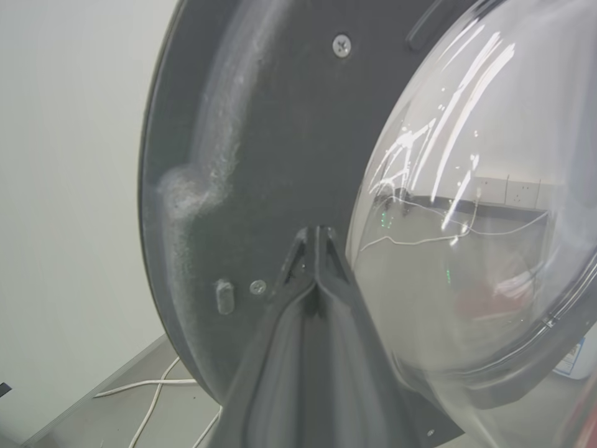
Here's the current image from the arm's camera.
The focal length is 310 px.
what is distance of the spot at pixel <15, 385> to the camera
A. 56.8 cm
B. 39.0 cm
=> A.
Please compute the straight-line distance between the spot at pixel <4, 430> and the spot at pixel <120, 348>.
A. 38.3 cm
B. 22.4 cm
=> B.
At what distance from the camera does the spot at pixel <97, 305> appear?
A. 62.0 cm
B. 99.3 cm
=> A.
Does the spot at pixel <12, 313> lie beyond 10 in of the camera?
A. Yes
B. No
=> A.
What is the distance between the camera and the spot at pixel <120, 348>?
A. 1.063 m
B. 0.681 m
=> B.
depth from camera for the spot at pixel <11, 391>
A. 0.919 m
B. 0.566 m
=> B.
